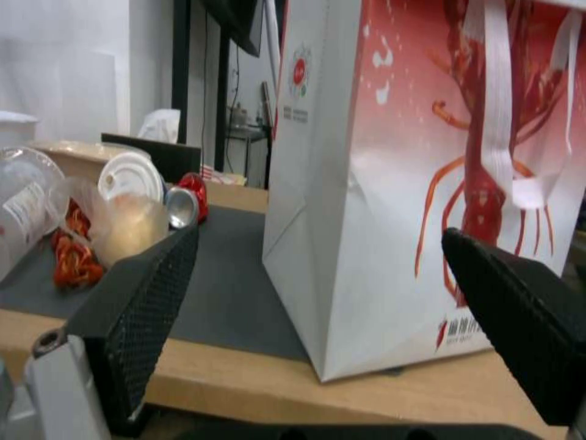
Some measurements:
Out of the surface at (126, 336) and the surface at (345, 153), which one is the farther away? the surface at (345, 153)
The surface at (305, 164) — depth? 0.258 metres
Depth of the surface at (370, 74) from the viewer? 0.175 metres
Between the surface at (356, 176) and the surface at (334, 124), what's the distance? 0.035 metres
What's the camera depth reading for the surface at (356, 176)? 0.191 metres
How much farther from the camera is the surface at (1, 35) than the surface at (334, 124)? 0.612 metres
